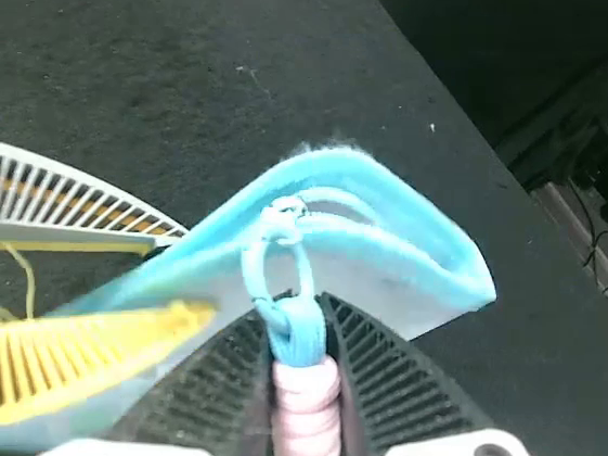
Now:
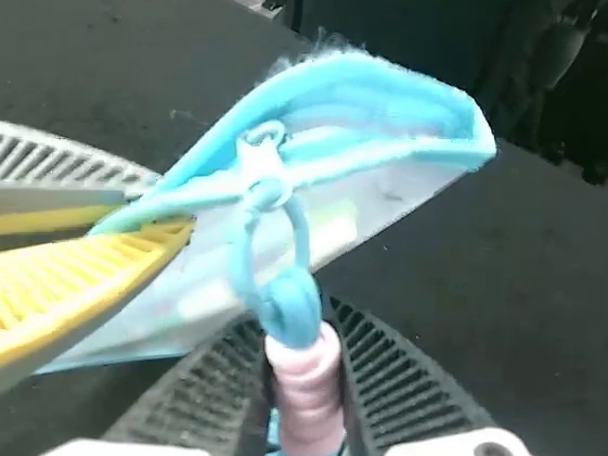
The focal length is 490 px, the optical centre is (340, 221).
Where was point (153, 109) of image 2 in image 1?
[206, 59]
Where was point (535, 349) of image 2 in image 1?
hidden
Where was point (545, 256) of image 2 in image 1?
[498, 335]
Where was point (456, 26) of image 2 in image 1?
[520, 58]
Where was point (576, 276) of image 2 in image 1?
[515, 361]
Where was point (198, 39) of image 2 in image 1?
out of view
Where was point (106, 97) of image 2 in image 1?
[166, 29]
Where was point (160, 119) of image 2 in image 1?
[210, 74]
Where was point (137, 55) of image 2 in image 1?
out of view
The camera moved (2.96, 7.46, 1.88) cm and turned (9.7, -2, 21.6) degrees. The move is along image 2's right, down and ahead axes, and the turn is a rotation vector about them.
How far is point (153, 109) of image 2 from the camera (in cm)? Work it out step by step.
Same point in image 1: (206, 59)
Lens distortion: small
Corrected for the turn = (206, 59) rotated by (-9.7, 2, -21.6) degrees = (195, 200)
Disparity in y = 200 − 109 = 91 px
Pixels from centre = 200 − 221 = -21 px
Depth = (focal length × move down − pixels from centre × move ahead) / disparity = (490 × 7.46 − (-21) × 1.88) / 91 = (3655.4 − (-39.48)) / 91 = 3694.88 / 91 = 40.6 cm
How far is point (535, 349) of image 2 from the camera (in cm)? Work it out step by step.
Same point in image 1: hidden, so can't triangulate
Depth ≈ 31.1 cm
